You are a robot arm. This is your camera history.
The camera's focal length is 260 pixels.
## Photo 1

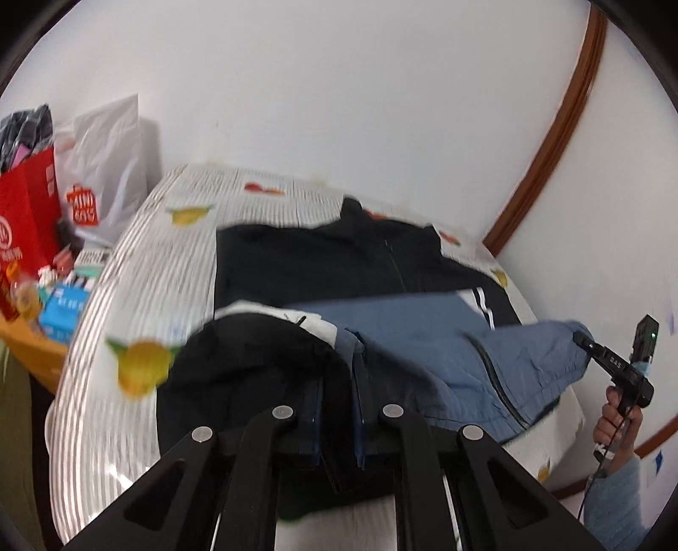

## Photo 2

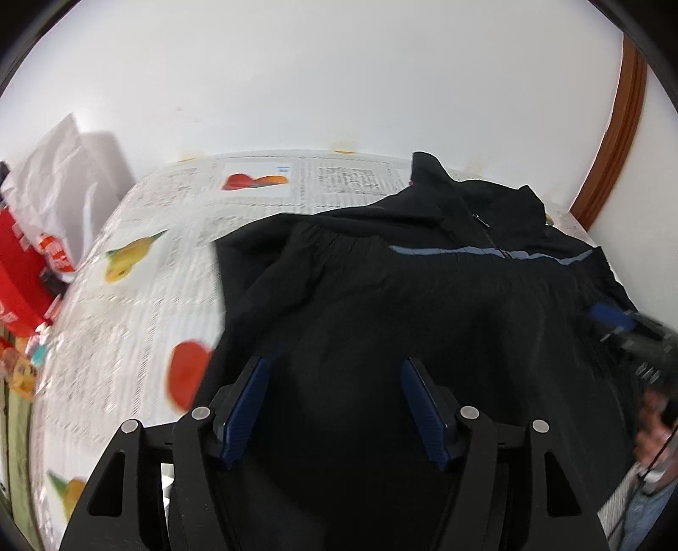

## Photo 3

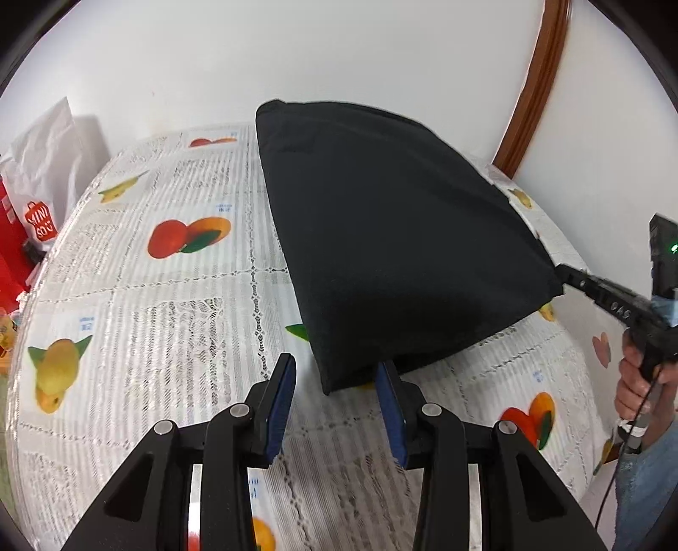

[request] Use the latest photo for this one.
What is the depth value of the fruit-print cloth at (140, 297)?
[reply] Measured from the camera, the fruit-print cloth at (140, 297) is 15.5 centimetres away.
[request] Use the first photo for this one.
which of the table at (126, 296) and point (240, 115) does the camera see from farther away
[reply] Of the table at (126, 296) and point (240, 115), the one farther from the camera is point (240, 115).
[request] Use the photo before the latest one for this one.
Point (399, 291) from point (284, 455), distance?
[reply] From point (399, 291) to point (284, 455) it is 12.0 centimetres.
